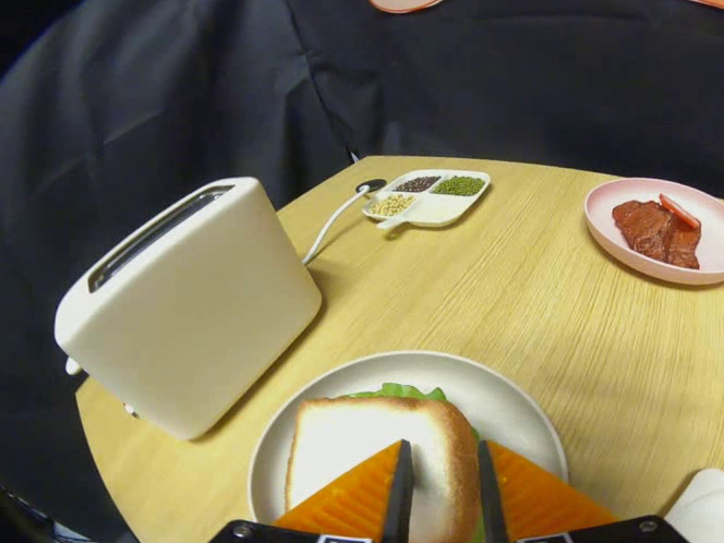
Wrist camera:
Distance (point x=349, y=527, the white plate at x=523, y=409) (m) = 0.145
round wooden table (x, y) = x=644, y=376
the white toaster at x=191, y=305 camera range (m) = 0.244
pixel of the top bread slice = x=349, y=436
